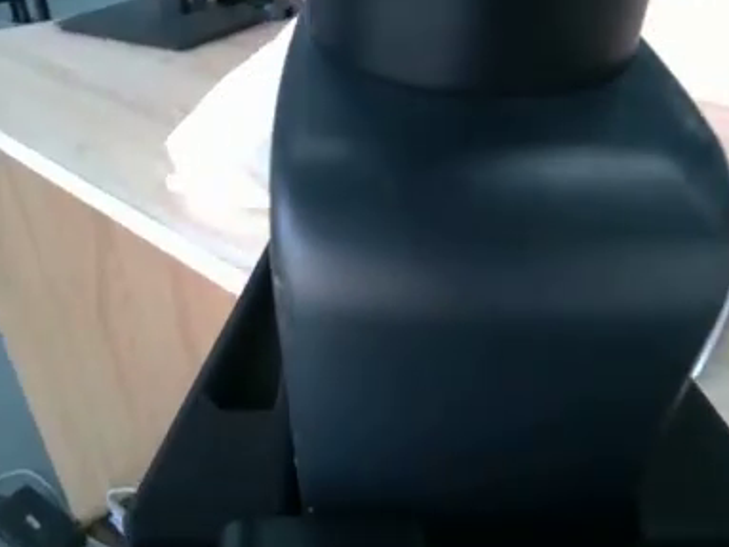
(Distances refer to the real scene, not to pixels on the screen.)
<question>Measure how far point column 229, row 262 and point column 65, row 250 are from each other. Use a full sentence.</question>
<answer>As the crow flies, point column 229, row 262 to point column 65, row 250 is 755 mm.</answer>
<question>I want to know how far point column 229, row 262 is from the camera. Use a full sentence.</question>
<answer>The camera is separated from point column 229, row 262 by 394 mm.</answer>
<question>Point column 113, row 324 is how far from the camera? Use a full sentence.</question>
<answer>The image puts point column 113, row 324 at a depth of 1154 mm.</answer>
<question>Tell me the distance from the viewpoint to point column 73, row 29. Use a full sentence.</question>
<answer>From the lens, point column 73, row 29 is about 862 mm away.</answer>
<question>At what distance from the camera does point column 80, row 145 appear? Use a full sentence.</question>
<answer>The z-distance from the camera to point column 80, row 145 is 545 mm.</answer>
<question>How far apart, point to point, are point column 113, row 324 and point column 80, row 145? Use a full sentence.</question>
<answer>The vector from point column 113, row 324 to point column 80, row 145 has a length of 675 mm.</answer>
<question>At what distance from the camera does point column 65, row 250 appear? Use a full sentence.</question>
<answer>Seen from the camera, point column 65, row 250 lies at a depth of 1033 mm.</answer>
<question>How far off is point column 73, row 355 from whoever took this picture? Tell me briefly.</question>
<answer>Point column 73, row 355 sits 1131 mm from the camera.</answer>
